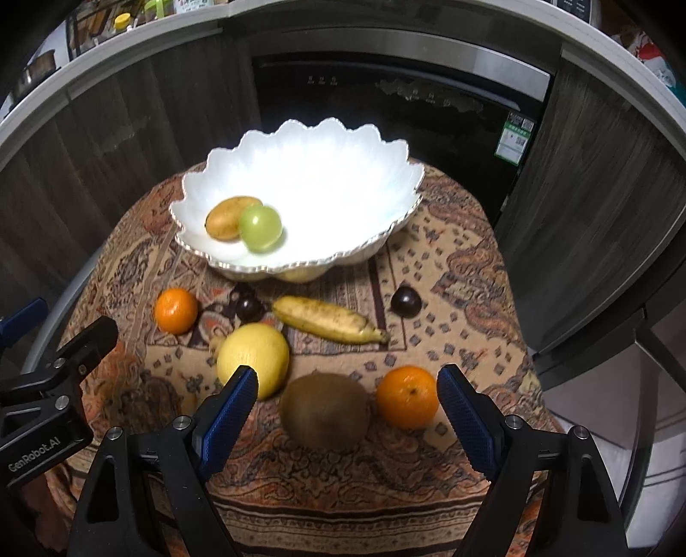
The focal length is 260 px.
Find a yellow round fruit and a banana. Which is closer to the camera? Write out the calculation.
Yellow round fruit: pixel (257, 356), depth ~ 17.0 cm
Banana: pixel (326, 319), depth ~ 21.1 cm
Comparison: 17.0 < 21.1
Answer: yellow round fruit
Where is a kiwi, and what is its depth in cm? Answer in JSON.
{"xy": [326, 409], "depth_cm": 15.6}
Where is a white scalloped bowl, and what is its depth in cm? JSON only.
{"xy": [343, 189], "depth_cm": 32.3}
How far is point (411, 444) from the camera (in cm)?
17.7
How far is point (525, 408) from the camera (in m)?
0.182
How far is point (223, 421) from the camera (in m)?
0.074
